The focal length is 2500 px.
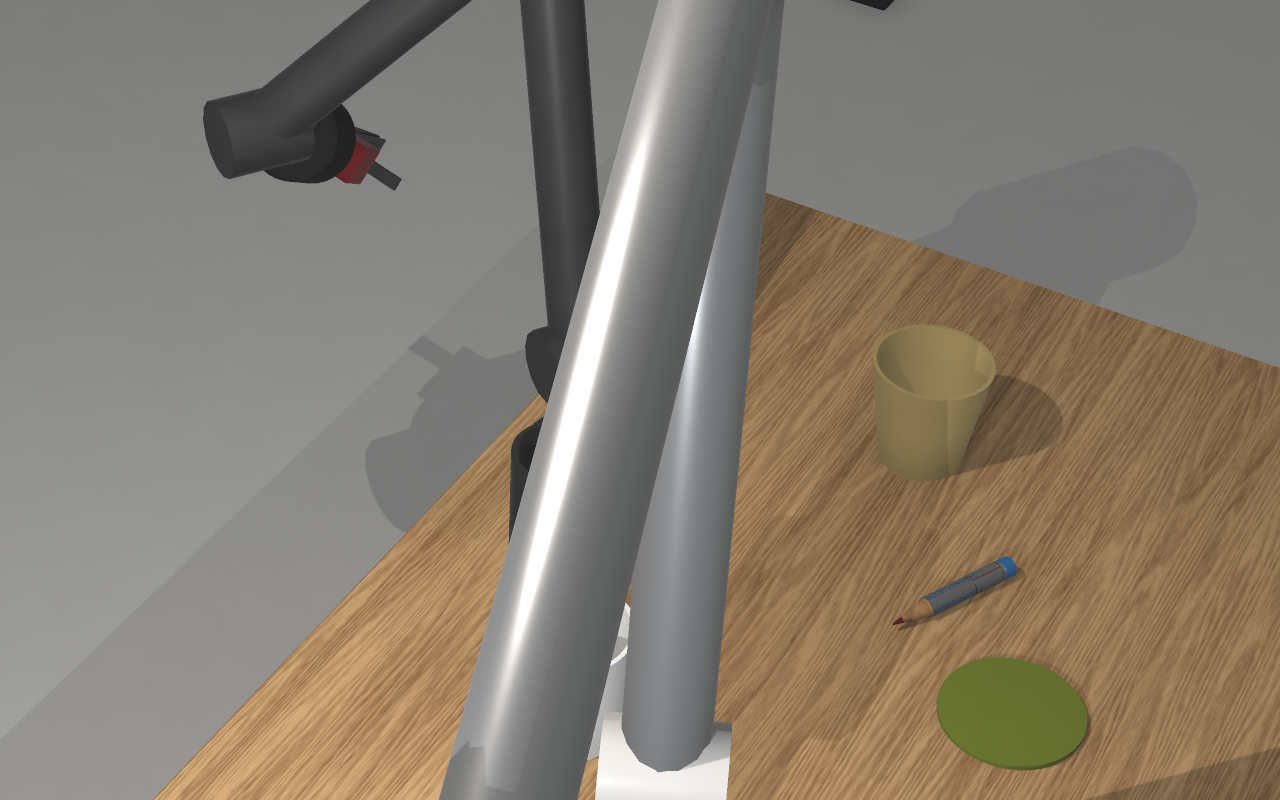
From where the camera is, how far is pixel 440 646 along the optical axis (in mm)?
1677

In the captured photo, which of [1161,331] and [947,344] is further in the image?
[1161,331]

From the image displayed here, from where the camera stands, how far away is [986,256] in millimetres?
3173

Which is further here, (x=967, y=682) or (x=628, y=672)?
(x=967, y=682)

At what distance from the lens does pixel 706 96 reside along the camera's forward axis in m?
1.10

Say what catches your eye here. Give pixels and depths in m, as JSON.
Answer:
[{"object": "marker", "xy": [961, 590], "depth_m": 1.727}]

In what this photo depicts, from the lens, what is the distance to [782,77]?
11.434 feet

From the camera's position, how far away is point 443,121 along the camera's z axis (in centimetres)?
335.2

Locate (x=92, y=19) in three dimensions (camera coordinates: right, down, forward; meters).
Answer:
(-0.768, -0.534, 3.510)

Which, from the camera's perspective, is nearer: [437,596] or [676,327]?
[676,327]

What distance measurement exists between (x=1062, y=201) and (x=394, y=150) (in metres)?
0.88

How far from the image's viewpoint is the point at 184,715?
2.48 meters

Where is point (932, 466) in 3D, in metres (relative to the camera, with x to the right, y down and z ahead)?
(0.213, 0.049, 1.825)

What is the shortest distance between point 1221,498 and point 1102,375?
0.16m

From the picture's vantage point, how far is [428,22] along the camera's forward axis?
1638 millimetres

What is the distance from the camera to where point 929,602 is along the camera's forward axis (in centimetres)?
171.5

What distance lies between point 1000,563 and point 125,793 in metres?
1.02

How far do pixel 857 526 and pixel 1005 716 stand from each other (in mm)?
206
